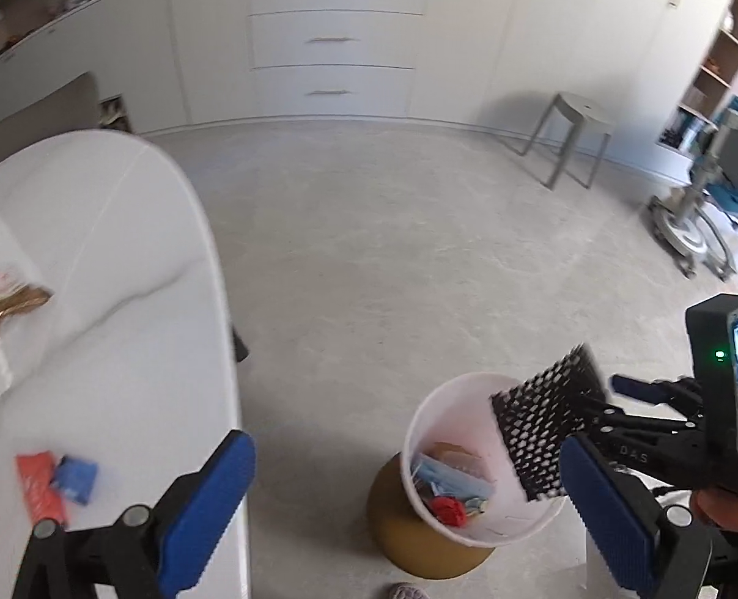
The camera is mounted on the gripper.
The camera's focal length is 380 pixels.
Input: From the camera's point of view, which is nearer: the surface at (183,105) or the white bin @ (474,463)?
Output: the white bin @ (474,463)
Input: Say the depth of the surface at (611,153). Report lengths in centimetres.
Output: about 188.3 centimetres
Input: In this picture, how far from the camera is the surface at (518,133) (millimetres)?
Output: about 1870 millimetres
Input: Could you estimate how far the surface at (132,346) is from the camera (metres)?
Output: about 0.281 metres
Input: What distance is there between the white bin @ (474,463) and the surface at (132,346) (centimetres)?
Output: about 61.6 centimetres
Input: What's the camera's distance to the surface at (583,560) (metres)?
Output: about 0.757 metres
